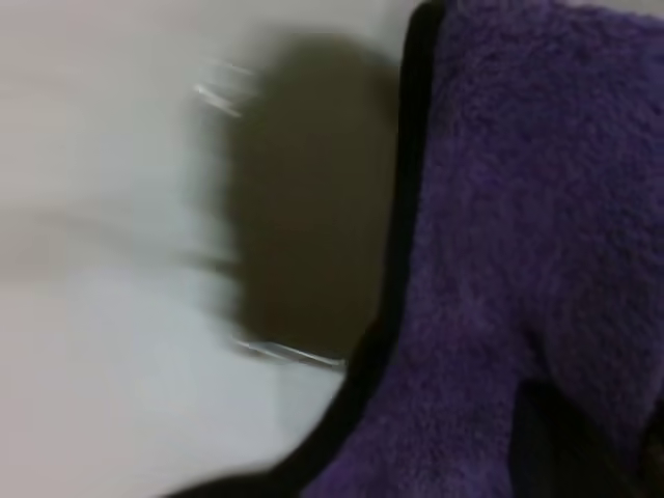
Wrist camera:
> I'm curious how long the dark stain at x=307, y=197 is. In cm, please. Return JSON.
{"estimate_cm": 7.5}
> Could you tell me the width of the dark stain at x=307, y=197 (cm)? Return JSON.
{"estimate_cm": 4.0}
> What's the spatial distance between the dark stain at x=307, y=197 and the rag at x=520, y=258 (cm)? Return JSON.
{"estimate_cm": 5.2}
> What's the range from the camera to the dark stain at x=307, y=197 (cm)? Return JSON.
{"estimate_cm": 15.1}
